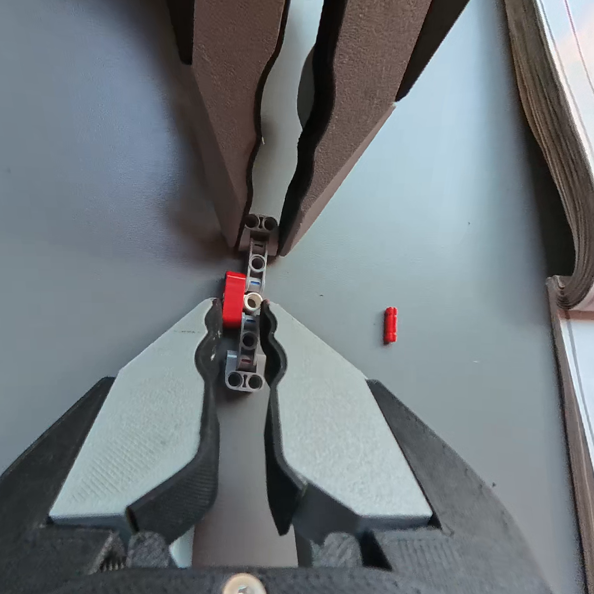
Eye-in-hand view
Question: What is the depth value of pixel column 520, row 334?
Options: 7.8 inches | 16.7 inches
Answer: 7.8 inches

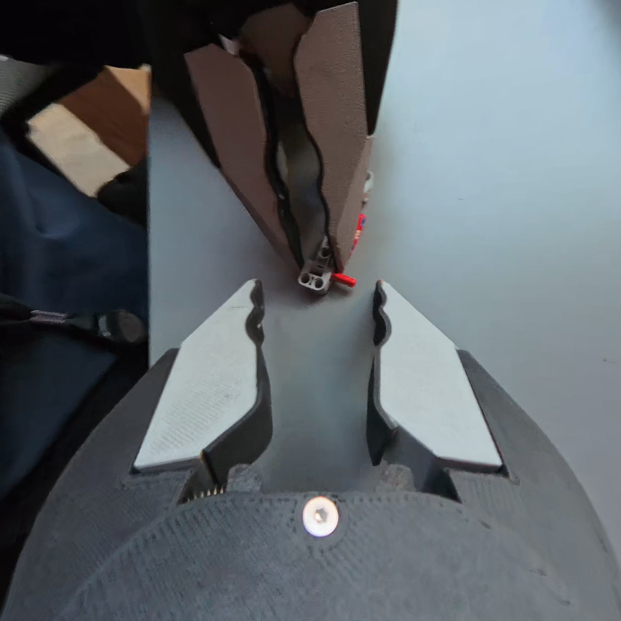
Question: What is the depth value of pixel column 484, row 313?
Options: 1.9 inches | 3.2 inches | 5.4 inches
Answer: 5.4 inches

